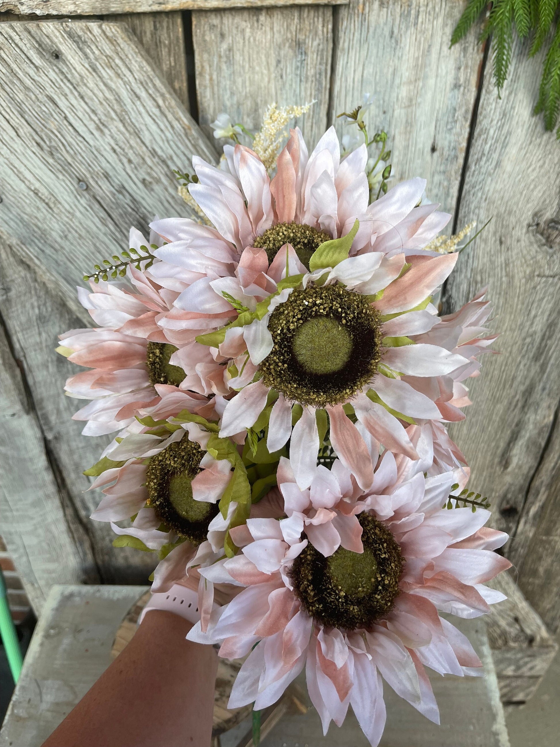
### How broad is the weathered wood plank at (263, 64), in inches? A rough figure will do.
5 inches

### For my lab report, what is the width of the mossy green sunflower center at (322, 346), in inches? A rough figure will do.
3 inches

### How far off is the weathered wood plank at (263, 64) from whoever took this picture, in inches? A rough figure will do.
22 inches

